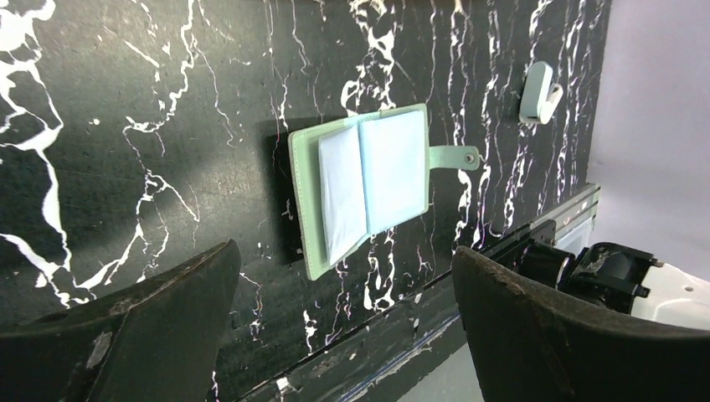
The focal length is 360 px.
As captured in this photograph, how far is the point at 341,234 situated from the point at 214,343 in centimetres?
15.1

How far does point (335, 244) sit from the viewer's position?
0.257 m

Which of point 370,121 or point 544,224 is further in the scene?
point 544,224

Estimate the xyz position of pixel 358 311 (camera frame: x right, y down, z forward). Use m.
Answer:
(0.009, 0.098, 0.332)

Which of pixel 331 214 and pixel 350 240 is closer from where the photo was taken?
pixel 331 214

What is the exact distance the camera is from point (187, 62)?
19.7 cm

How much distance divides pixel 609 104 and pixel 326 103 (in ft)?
1.978

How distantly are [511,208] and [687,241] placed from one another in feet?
1.247

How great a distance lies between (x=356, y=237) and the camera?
0.286m

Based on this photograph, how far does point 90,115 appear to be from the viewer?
0.576 feet

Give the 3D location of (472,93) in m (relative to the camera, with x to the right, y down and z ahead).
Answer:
(0.128, -0.114, 0.371)

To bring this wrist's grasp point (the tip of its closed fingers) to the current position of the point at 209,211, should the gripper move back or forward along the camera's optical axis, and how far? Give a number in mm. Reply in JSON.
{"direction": "forward", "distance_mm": 74}

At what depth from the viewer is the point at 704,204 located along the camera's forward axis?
0.574 m

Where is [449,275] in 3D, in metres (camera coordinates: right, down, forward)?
(0.118, 0.084, 0.425)

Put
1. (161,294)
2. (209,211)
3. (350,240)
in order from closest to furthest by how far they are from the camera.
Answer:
1. (161,294)
2. (209,211)
3. (350,240)

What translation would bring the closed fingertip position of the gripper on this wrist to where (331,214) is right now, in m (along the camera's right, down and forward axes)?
(-0.009, -0.011, 0.101)

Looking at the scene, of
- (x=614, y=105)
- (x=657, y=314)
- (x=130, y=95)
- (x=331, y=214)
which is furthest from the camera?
(x=614, y=105)

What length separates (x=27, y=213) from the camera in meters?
0.168

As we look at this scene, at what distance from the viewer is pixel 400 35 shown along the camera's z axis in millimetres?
292

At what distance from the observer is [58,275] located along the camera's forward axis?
18.1cm

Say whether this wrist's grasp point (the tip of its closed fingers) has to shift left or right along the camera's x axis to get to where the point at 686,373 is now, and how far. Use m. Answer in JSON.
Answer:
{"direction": "right", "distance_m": 0.048}

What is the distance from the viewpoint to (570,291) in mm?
444

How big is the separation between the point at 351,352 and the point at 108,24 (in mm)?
307

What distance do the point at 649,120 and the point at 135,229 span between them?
745 mm

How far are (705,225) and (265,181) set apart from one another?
0.721 meters

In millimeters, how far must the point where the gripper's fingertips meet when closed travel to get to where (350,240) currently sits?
130

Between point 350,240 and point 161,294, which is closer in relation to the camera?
point 161,294
